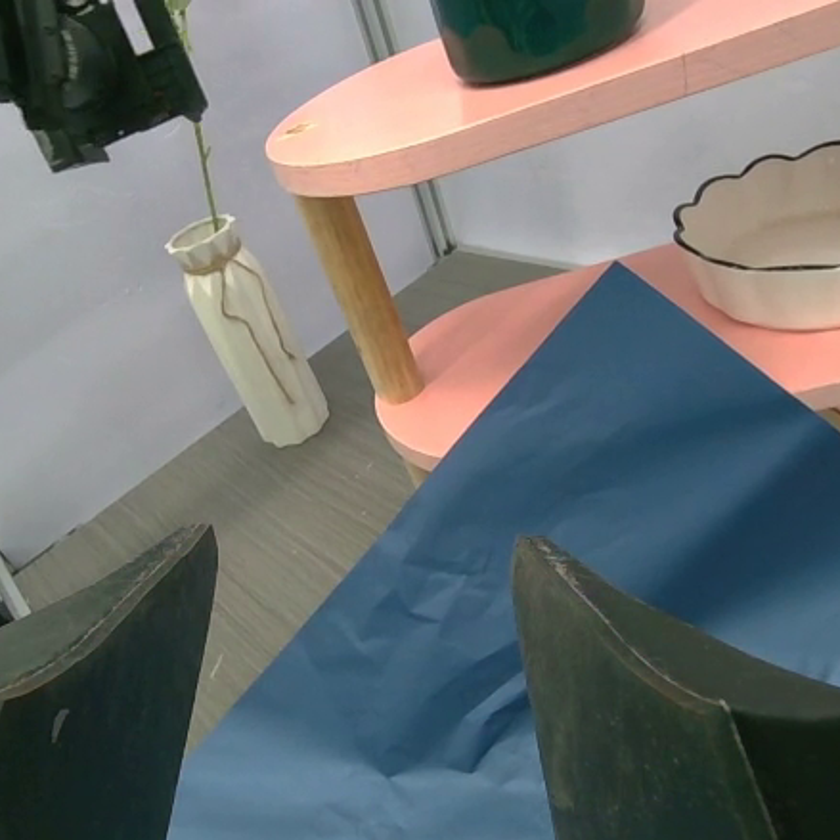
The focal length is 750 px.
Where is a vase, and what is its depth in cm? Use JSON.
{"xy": [232, 297], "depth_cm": 70.4}
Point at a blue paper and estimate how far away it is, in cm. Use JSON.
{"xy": [368, 783], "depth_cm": 48.1}
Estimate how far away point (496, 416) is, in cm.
37.5
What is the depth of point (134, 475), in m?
0.934
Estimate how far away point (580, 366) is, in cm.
35.8
